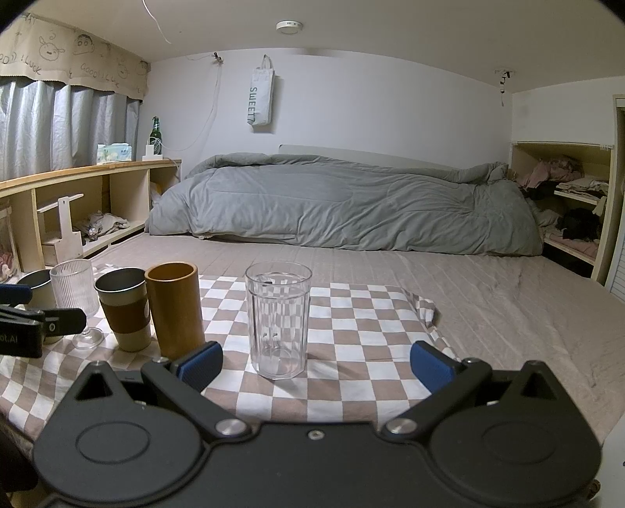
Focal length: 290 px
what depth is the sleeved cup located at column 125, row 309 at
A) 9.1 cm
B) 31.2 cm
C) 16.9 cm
B

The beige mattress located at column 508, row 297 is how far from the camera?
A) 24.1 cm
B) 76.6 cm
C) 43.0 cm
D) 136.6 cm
B

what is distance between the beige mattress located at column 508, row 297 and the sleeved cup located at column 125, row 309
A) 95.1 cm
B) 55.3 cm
A

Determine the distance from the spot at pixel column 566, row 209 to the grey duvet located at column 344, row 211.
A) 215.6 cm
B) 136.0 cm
B

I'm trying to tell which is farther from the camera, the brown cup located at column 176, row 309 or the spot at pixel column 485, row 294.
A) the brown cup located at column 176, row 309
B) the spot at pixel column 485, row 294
B

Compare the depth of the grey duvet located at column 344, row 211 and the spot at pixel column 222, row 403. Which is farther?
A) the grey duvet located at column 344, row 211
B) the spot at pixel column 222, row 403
A

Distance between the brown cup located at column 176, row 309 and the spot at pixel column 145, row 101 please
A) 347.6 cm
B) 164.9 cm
B

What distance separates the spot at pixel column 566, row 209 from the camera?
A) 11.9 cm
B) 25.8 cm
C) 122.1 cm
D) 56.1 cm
C

